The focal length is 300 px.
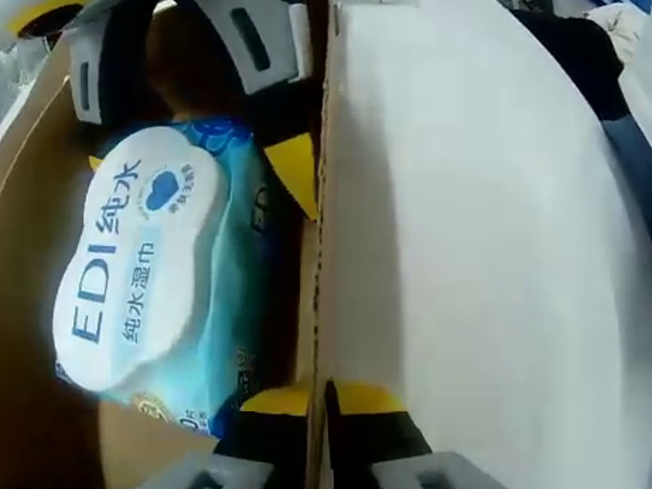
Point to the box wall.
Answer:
(316, 191)

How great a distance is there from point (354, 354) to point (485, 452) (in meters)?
0.087

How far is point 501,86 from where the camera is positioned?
0.196 m

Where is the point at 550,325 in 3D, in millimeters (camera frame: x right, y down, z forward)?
(122, 43, 123)

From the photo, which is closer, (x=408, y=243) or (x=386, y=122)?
(x=408, y=243)

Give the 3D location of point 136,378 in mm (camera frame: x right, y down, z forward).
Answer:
(-58, 41, 72)

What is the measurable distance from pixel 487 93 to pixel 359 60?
0.109 metres

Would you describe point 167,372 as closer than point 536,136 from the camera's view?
Yes

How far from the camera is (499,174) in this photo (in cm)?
16.1

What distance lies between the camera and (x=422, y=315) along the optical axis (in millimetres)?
134

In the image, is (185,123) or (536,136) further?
(536,136)

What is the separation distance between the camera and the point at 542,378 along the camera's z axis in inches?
4.45

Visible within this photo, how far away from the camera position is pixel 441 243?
0.482 feet

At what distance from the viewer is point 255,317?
10.1 centimetres

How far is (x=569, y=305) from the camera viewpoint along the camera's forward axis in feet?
0.411

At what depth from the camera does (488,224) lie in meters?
0.149

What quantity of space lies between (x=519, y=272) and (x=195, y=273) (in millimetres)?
154

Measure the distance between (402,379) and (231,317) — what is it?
0.083m
